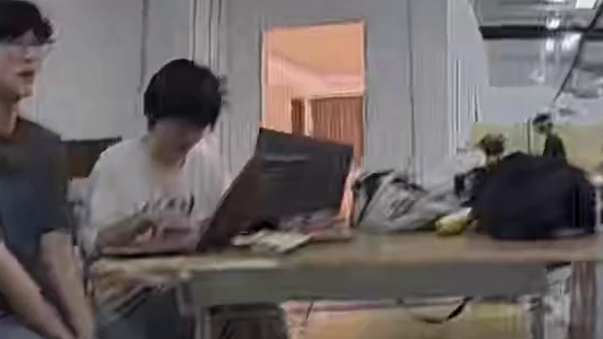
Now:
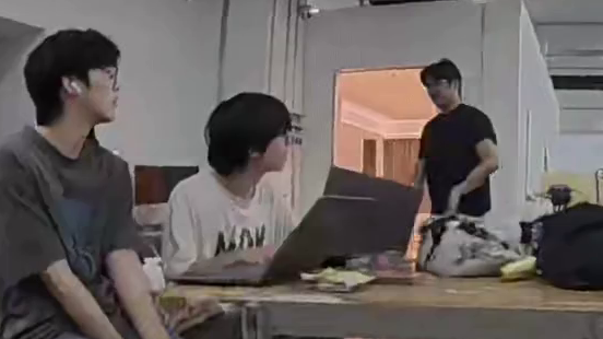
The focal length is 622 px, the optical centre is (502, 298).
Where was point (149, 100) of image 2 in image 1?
[71, 71]
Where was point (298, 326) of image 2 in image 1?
[234, 294]
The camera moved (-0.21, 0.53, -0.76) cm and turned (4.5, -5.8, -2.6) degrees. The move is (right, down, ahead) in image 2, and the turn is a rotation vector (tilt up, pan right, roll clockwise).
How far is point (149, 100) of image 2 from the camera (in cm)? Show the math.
In image 1: (71, 71)
Lens distortion: too large to triangulate
Depth by eye ≈ 480.7 cm
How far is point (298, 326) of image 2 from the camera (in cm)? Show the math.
In image 1: (234, 294)
Lens distortion: too large to triangulate
Depth by eye ≈ 135.1 cm
